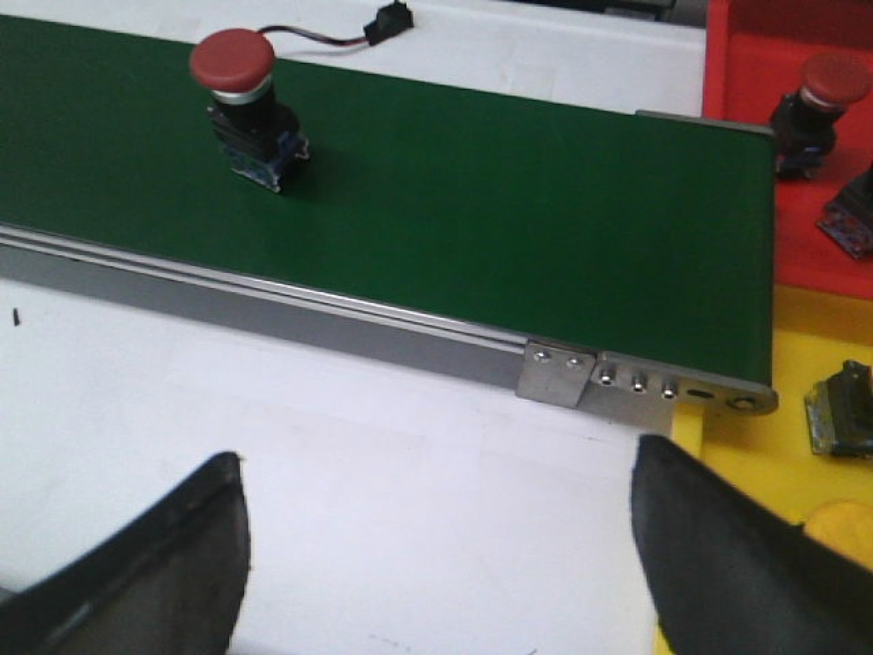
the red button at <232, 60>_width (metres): 0.036
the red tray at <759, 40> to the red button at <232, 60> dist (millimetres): 394
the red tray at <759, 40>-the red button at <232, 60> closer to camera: red button
